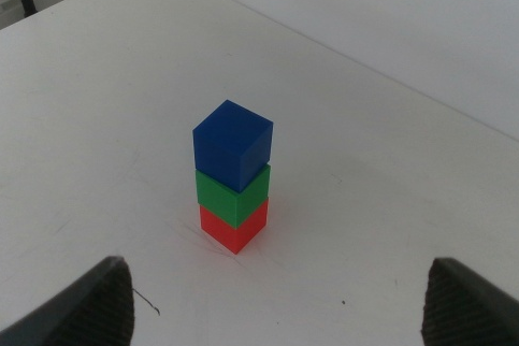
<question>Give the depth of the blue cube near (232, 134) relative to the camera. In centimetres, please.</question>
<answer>Approx. 41.0 cm.</answer>
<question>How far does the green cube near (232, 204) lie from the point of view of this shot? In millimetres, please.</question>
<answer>Approx. 443 mm.</answer>
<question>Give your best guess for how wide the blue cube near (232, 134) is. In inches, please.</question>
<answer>Approx. 2.8 in.</answer>
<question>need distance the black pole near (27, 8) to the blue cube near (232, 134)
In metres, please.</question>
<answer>Approx. 0.588 m.</answer>
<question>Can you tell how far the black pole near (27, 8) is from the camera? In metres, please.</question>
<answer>Approx. 0.815 m.</answer>
